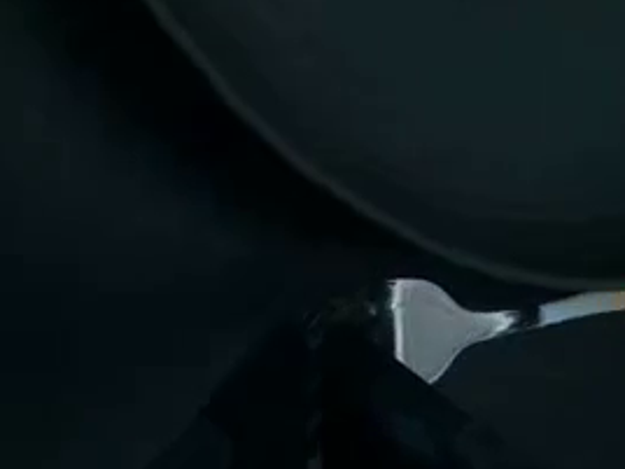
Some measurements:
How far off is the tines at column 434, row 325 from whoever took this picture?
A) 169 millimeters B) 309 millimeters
A)
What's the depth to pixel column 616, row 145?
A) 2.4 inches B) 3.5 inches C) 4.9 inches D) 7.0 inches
D)
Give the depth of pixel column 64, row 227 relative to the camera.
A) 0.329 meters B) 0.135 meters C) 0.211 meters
B)
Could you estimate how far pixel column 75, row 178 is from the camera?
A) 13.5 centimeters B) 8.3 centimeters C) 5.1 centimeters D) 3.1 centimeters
A)
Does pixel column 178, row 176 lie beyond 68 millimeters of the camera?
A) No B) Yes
B)
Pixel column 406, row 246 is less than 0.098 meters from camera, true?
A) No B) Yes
A)
